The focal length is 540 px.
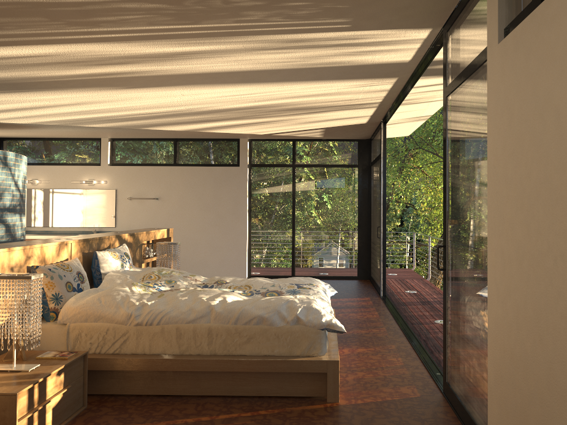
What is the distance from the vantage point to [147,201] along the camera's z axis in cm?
969

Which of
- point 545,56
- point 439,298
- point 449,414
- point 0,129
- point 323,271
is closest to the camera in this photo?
point 545,56

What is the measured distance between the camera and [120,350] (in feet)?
12.0

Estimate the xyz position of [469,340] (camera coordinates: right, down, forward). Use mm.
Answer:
(1030, 710, 2971)

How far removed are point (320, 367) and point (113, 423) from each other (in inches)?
49.5

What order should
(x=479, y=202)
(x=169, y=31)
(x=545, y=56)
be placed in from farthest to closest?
(x=169, y=31) > (x=479, y=202) > (x=545, y=56)

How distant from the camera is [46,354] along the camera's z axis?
132 inches

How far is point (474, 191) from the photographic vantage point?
286 centimetres

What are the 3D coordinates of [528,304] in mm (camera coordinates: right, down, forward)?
(927, 348, 2014)

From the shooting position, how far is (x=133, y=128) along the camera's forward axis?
572 centimetres

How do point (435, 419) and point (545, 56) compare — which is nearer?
point (545, 56)

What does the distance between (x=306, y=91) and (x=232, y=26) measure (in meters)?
2.01

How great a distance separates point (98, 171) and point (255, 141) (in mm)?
2814

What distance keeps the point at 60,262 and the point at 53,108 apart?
1215 millimetres

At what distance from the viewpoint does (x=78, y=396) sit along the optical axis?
3.39 metres

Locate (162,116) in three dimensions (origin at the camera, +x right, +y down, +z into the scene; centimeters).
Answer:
(-115, -92, 523)

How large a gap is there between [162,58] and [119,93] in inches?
33.8

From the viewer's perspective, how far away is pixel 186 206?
9641 mm

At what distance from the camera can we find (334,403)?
136 inches

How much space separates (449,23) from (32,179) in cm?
849

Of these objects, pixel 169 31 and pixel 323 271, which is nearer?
pixel 169 31

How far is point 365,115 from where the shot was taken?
22.5 ft

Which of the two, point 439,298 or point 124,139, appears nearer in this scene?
point 439,298
